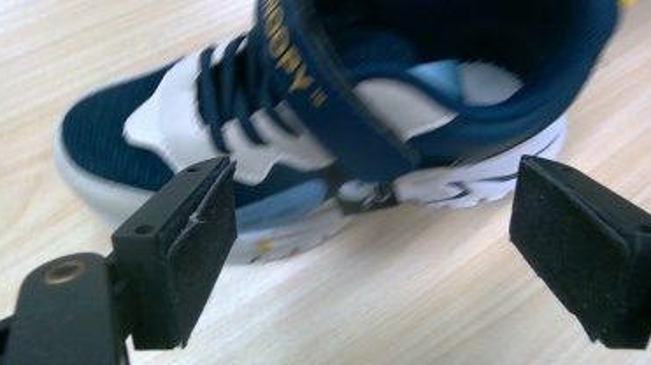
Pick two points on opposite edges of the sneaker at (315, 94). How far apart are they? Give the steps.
Actual size ≈ 19.1 cm
Edge pixels: (59, 163), (616, 13)
Size in pixels = √((616 - 59)² + (163 - 13)²) = 577 px
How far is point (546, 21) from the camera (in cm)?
12.6
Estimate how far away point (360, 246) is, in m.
0.180
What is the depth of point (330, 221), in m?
0.166
